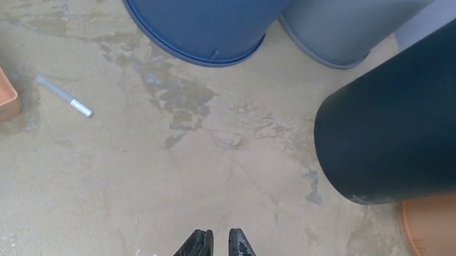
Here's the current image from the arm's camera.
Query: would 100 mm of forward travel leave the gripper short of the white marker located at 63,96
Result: yes
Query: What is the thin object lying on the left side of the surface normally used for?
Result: writing or drawing
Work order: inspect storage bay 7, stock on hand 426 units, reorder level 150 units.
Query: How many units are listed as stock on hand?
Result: 426 units
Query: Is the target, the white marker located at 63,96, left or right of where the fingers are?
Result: left
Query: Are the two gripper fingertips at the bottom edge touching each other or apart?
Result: The two gripper fingertips are apart, with a gap between them.
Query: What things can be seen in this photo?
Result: a marker, blue, grey and dark containers, orange objects, gripper tips
